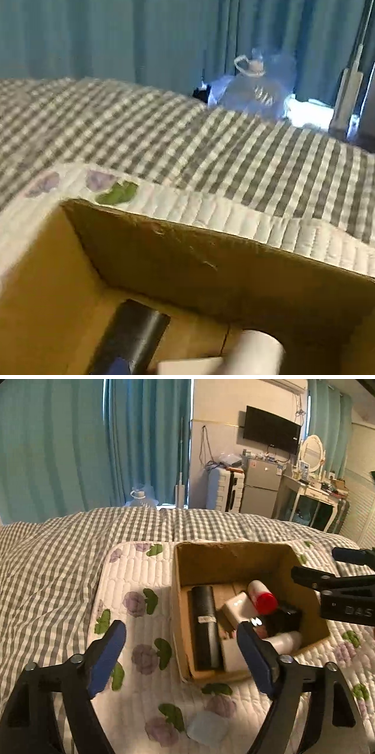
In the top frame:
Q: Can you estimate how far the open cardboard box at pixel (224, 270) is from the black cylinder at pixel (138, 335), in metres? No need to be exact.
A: 0.09 m
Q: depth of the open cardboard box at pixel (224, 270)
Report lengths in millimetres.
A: 229 mm
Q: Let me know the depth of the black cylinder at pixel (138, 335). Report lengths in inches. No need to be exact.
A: 10 in
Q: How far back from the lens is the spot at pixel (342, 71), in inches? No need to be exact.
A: 74 in
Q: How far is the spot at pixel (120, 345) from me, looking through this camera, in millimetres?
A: 259 mm
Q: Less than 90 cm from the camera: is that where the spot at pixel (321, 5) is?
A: no
